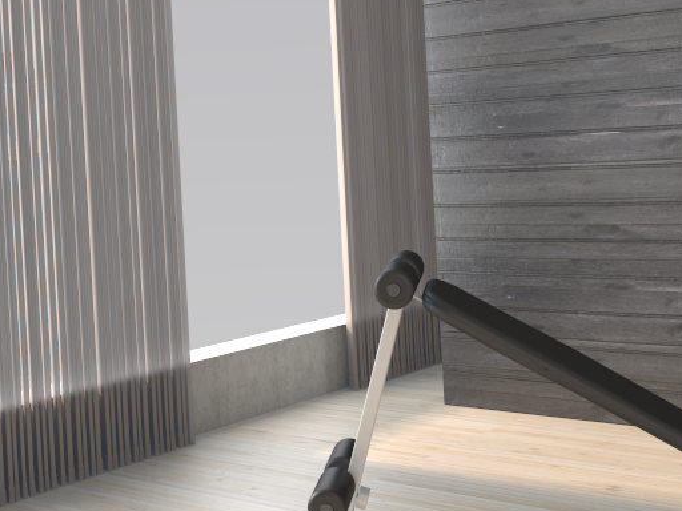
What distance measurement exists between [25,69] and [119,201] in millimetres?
557

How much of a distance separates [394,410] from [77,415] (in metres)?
1.28

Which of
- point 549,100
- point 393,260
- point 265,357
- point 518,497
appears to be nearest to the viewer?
point 393,260

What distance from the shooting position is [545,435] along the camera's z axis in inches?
159

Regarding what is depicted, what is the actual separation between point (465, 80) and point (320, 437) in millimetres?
1393

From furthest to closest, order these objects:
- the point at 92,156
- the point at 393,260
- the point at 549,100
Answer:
the point at 549,100 > the point at 92,156 > the point at 393,260

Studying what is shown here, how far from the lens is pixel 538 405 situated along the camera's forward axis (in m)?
4.31

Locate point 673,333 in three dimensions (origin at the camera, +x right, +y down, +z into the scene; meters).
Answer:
(1.10, 0.25, 3.97)

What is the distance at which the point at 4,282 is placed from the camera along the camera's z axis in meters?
3.50

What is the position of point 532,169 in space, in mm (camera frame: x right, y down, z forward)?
(682, -308, 4223)

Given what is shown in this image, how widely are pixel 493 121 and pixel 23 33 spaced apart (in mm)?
1713

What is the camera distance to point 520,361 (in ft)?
8.07

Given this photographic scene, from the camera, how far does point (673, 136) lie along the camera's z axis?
153 inches

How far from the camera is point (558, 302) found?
13.8 ft

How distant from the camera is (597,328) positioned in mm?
4137

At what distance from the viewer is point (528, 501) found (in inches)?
131

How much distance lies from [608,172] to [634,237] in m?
0.24

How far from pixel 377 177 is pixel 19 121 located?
1.84 m

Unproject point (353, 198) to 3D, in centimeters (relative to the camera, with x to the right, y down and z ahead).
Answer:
(5, -23, 485)

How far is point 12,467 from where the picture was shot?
354cm

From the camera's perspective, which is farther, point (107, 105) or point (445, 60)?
point (445, 60)

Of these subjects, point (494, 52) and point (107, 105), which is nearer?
point (107, 105)

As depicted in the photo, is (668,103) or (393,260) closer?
(393,260)
